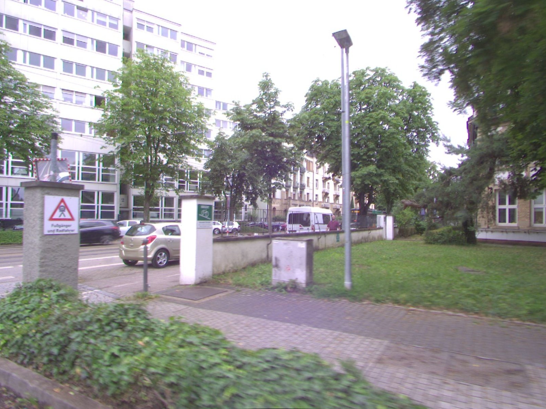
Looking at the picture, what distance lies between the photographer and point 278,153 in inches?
692

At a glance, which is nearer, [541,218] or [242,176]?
[541,218]

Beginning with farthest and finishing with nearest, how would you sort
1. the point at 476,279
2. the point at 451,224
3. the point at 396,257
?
the point at 451,224
the point at 396,257
the point at 476,279

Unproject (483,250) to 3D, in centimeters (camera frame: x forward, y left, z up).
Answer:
(1493, -948, -200)

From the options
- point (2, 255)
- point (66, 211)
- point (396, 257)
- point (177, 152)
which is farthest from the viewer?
point (177, 152)

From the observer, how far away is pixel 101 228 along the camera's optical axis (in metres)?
19.1

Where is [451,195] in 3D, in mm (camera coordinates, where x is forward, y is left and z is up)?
(17200, -9207, 469)

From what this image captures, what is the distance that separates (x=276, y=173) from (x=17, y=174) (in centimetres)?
2697

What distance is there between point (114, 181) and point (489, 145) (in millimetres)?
33655

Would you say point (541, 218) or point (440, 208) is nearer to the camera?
point (440, 208)

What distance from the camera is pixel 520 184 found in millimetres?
16873

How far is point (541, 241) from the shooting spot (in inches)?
702

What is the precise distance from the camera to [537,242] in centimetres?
1791

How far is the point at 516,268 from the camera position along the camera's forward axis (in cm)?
957

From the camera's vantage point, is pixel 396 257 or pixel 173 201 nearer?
pixel 396 257

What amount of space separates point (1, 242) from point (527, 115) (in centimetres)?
2471

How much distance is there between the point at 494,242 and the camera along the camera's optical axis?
1976 cm

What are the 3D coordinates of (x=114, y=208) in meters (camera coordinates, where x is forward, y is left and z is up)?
(35.48, 16.70, -0.39)

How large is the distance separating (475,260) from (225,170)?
99.8 feet

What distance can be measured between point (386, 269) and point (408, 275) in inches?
37.2

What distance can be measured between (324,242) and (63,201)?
33.7 ft

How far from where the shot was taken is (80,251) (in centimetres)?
505

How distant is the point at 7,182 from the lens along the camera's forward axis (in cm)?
3066
